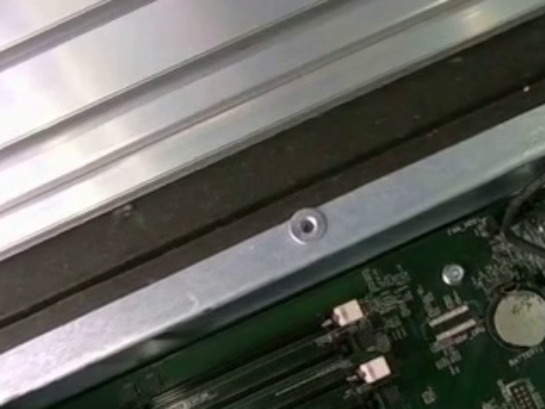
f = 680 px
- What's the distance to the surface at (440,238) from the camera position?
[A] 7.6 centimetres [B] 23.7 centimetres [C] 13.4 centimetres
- B
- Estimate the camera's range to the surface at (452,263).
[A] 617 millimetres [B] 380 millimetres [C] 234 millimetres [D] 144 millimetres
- C
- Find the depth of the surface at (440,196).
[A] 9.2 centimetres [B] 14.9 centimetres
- A
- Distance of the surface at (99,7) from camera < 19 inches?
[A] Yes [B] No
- A
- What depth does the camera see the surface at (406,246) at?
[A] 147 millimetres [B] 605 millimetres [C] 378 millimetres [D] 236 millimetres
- D
